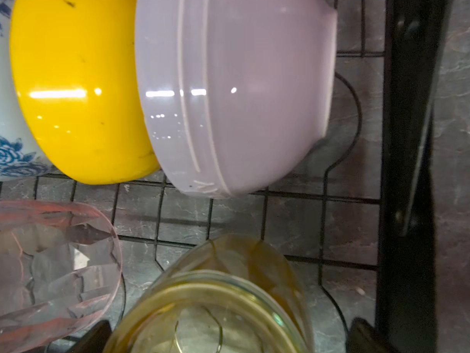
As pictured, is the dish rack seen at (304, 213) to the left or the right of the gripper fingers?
right
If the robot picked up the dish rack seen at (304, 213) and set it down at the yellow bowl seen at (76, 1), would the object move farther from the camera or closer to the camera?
closer
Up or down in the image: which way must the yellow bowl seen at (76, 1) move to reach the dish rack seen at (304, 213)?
down
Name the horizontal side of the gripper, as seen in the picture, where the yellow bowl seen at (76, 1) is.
left
